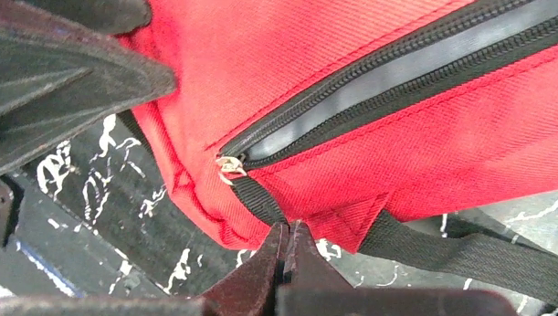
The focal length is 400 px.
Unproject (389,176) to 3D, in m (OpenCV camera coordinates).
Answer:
(0.042, 0.007, 0.146)

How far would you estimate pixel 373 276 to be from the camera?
228 mm

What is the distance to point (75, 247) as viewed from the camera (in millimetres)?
335

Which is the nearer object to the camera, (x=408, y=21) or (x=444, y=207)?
(x=408, y=21)

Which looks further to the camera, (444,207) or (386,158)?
(444,207)

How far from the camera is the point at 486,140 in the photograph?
0.132m

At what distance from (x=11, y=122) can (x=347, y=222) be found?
0.433 ft

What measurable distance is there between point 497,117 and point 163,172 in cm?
14.2

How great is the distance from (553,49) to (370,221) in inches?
3.49

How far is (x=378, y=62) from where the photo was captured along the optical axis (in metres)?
0.125

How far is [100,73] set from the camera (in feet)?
0.485

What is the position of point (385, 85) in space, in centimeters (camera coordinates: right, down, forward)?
(3.5, -2.4, 12.9)

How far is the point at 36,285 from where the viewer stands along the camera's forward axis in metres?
0.364

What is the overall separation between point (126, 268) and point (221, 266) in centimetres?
9.1

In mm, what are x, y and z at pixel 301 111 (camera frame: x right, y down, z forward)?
(8, -16, 139)

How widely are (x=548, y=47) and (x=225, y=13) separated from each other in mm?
110

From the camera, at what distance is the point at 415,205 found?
16.6cm

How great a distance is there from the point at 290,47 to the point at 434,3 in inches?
1.87

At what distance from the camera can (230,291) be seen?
0.080 metres

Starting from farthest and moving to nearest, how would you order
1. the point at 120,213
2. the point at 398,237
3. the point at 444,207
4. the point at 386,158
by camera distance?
the point at 120,213, the point at 398,237, the point at 444,207, the point at 386,158

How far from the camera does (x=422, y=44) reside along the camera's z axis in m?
0.119

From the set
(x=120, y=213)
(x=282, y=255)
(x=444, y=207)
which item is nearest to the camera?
(x=282, y=255)

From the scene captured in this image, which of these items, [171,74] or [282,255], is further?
[171,74]
